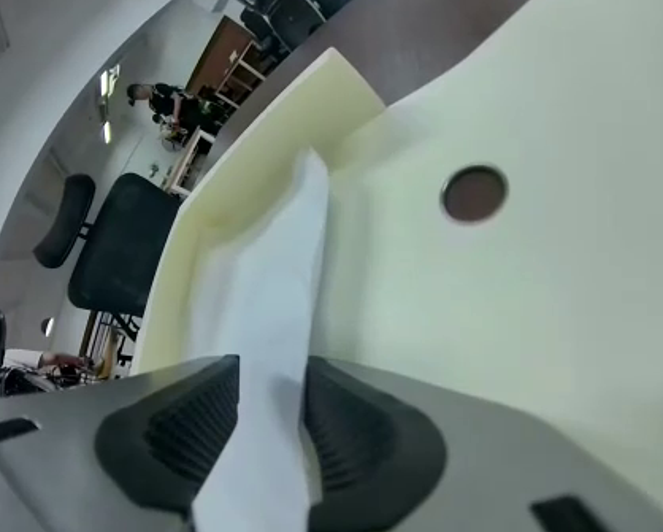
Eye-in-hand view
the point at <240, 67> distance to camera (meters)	3.88
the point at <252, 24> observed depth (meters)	2.74
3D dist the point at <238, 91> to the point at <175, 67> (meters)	1.65
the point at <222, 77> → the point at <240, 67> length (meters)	0.50
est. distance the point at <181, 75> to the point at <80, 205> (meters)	5.98
